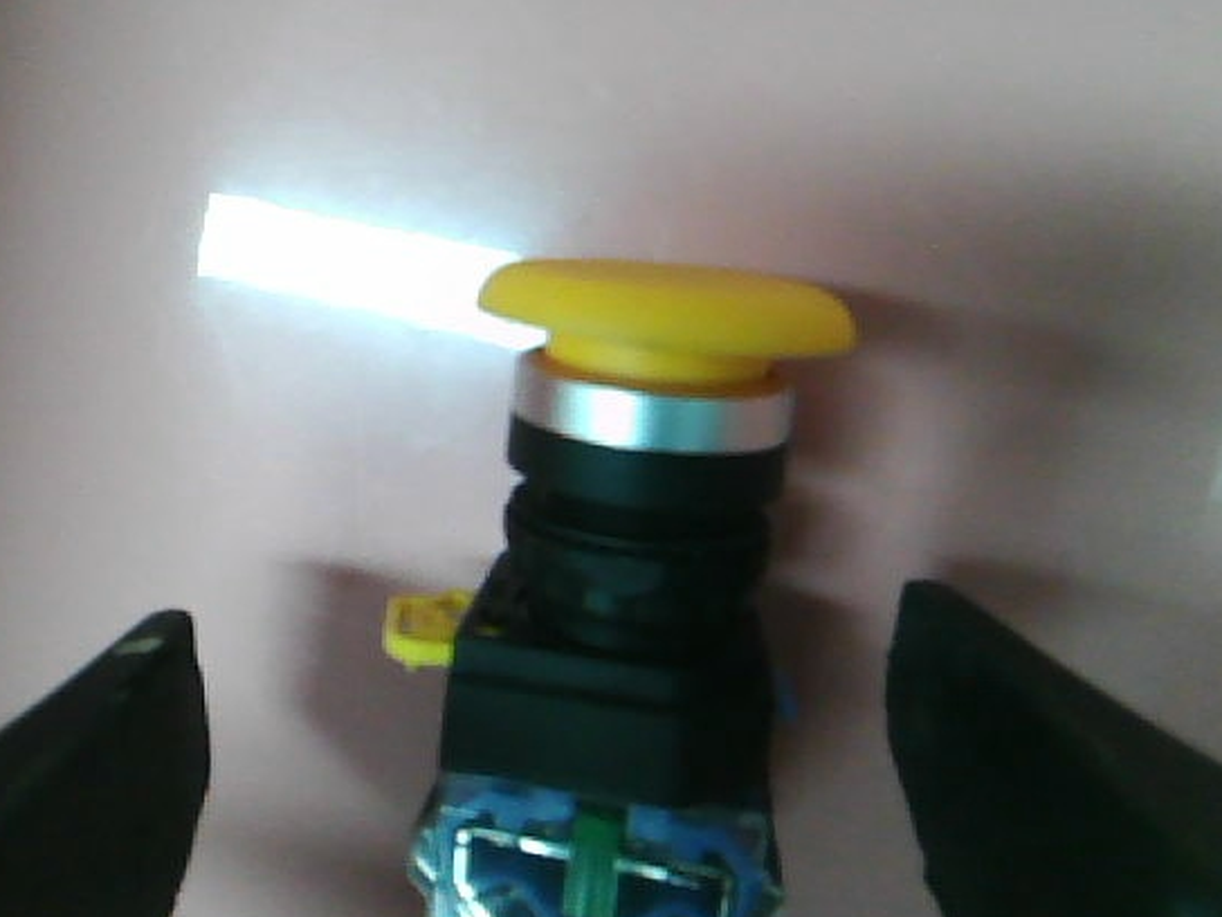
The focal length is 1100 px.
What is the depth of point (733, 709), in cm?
11.0
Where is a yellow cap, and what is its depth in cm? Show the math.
Pixel: (627, 322)
Opposite edges: (496, 314), (854, 338)
Size in pixels = √((854 − 496)² + (338 − 314)²) = 359 px
Actual size ≈ 3.8 cm
Distance = focal length × actual size / size in pixels = 1100 × 3.8 / 359 = 11.6 cm
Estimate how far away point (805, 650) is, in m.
0.141
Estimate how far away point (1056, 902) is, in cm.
8.3
